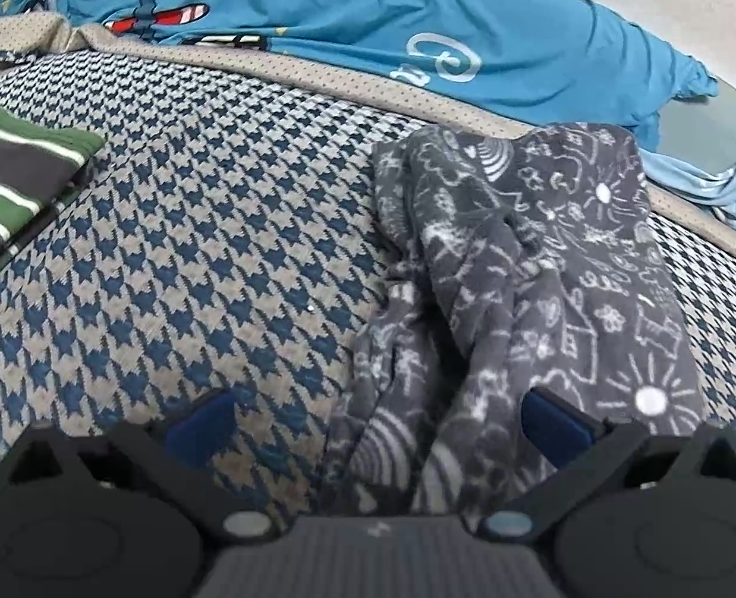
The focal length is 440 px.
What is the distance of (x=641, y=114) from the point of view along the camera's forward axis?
363 mm

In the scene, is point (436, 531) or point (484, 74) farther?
point (484, 74)

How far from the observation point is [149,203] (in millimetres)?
265

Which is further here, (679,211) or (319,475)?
(679,211)

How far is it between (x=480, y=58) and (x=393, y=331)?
0.328 metres

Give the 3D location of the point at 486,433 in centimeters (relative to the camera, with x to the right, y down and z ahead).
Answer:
(3.8, 4.4, 13.7)

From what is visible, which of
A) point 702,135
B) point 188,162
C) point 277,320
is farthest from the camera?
point 702,135

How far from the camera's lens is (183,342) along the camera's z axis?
0.206 meters

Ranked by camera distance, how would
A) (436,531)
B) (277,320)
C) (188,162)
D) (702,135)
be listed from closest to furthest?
(436,531) → (277,320) → (188,162) → (702,135)

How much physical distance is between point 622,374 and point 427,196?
5.17 inches

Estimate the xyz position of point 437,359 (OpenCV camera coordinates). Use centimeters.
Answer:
(3.2, 2.8, 20.4)

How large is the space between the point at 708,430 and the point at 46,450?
5.71 inches

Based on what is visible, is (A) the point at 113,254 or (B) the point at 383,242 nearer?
(A) the point at 113,254

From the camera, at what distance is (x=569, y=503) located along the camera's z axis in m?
0.065

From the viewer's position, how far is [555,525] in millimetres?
61

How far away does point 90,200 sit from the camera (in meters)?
0.245

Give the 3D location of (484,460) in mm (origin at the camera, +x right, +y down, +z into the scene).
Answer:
(37, 52, 132)

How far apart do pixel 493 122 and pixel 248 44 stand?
0.273 meters

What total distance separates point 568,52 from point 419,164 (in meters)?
0.274

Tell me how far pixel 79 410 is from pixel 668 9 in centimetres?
65.3

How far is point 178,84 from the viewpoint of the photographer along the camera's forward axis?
1.232ft

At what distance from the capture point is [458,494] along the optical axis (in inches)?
4.96

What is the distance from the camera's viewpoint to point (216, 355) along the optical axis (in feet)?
0.675
